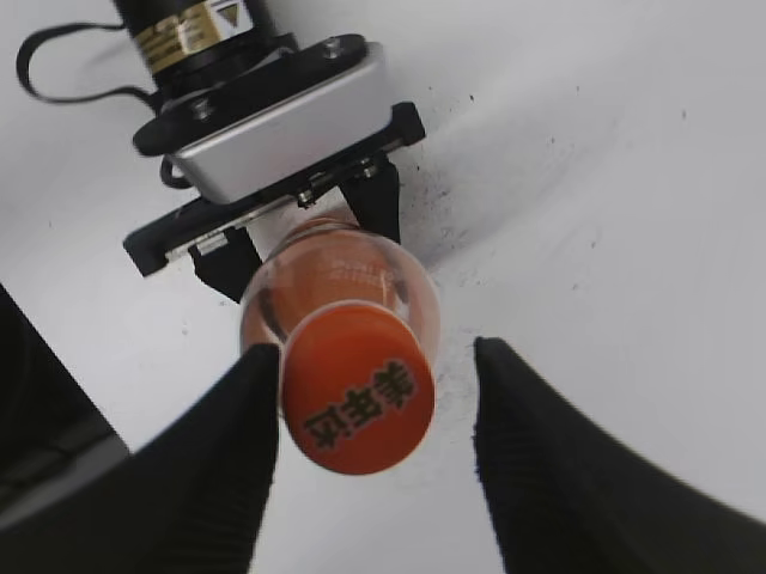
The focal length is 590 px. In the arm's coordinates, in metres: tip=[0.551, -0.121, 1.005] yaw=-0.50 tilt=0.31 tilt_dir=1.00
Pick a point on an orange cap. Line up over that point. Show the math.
Orange cap: pixel (357, 389)
Going straight down, the gripper lands at: (380, 387)
Error right in the picture: about -0.005 m
Error up in the picture: about 0.003 m
Picture right, in the arm's axes = (cos(yaw), sin(yaw)) = (cos(-0.50), sin(-0.50)) = (0.878, -0.479)
Picture up, in the arm's axes = (-sin(yaw), cos(yaw)) = (0.479, 0.878)
Move = error right * picture right + error up * picture up = -0.005 * (0.878, -0.479) + 0.003 * (0.479, 0.878) = (-0.003, 0.005) m
Goal = tip + move = (0.551, -0.121) + (-0.003, 0.005) = (0.548, -0.116) m
Length of the move = sqrt((-0.003)^2 + 0.005^2) = 0.006 m
Lined up before moving (within 0.02 m)? 0.006 < 0.02, so yes
